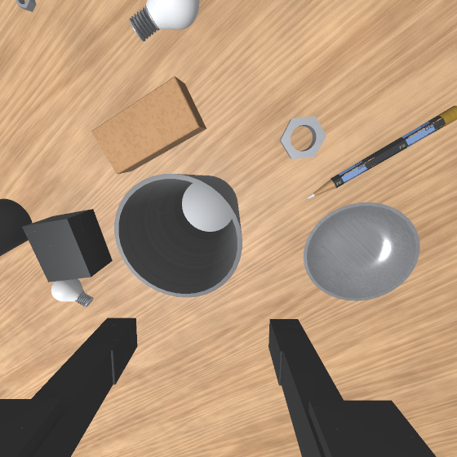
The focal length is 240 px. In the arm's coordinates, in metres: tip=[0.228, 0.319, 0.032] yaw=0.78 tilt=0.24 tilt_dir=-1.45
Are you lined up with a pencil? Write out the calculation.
Pencil: pixel (390, 150)
Going straight down, the gripper lands at: (225, 264)
Gap right in the picture ≈ 0.127 m
Gap up in the picture ≈ 0.081 m
Picture right, in the arm's axes = (cos(yaw), sin(yaw)) = (cos(0.78), sin(0.78)) = (0.711, 0.703)
Picture up, in the arm's axes = (-sin(yaw), cos(yaw)) = (-0.703, 0.711)
Move = gap right * picture right + gap up * picture up = 0.127 * (0.711, 0.703) + 0.081 * (-0.703, 0.711) = (0.033, 0.147) m
Target = tip + move = (0.228, 0.319) + (0.033, 0.147) = (0.261, 0.466) m
Length of the move = sqrt(0.033^2 + 0.147^2) = 0.151 m
Lined up (within 0.02 m)? 0.151 >= 0.02, so no
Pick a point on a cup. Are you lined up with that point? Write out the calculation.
Cup: pixel (180, 233)
Going straight down, the gripper lands at: (225, 264)
Gap right in the picture ≈ -0.052 m
Gap up in the picture ≈ 0.001 m
Picture right, in the arm's axes = (cos(yaw), sin(yaw)) = (cos(0.78), sin(0.78)) = (0.711, 0.703)
Picture up, in the arm's axes = (-sin(yaw), cos(yaw)) = (-0.703, 0.711)
Move = gap right * picture right + gap up * picture up = -0.052 * (0.711, 0.703) + 0.001 * (-0.703, 0.711) = (-0.038, -0.036) m
Target = tip + move = (0.228, 0.319) + (-0.038, -0.036) = (0.190, 0.283) m
Length of the move = sqrt((-0.038)^2 + (-0.036)^2) = 0.052 m
Lined up (within 0.02 m)? 0.052 >= 0.02, so no
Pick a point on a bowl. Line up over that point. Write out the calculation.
Bowl: pixel (361, 251)
Going straight down, the gripper lands at: (225, 264)
Gap right in the picture ≈ 0.124 m
Gap up in the picture ≈ -0.014 m (measured in the arm's xy plane; from this camera angle, the point appears above the landing spot)
Picture right, in the arm's axes = (cos(yaw), sin(yaw)) = (cos(0.78), sin(0.78)) = (0.711, 0.703)
Picture up, in the arm's axes = (-sin(yaw), cos(yaw)) = (-0.703, 0.711)
Move = gap right * picture right + gap up * picture up = 0.124 * (0.711, 0.703) + (-0.014) * (-0.703, 0.711) = (0.098, 0.077) m
Target = tip + move = (0.228, 0.319) + (0.098, 0.077) = (0.326, 0.396) m
Length of the move = sqrt(0.098^2 + 0.077^2) = 0.125 m
Already lined up (within 0.02 m)? 0.125 >= 0.02, so no
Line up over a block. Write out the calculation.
Block: pixel (68, 246)
Going straight down, the gripper lands at: (225, 264)
Gap right in the picture ≈ -0.167 m
Gap up in the picture ≈ -0.016 m (measured in the arm's xy plane; from this camera angle, the point appears above the landing spot)
Picture right, in the arm's axes = (cos(yaw), sin(yaw)) = (cos(0.78), sin(0.78)) = (0.711, 0.703)
Picture up, in the arm's axes = (-sin(yaw), cos(yaw)) = (-0.703, 0.711)
Move = gap right * picture right + gap up * picture up = -0.167 * (0.711, 0.703) + (-0.016) * (-0.703, 0.711) = (-0.107, -0.129) m
Target = tip + move = (0.228, 0.319) + (-0.107, -0.129) = (0.121, 0.190) m
Length of the move = sqrt((-0.107)^2 + (-0.129)^2) = 0.168 m
Already lined up (within 0.02 m)? 0.168 >= 0.02, so no
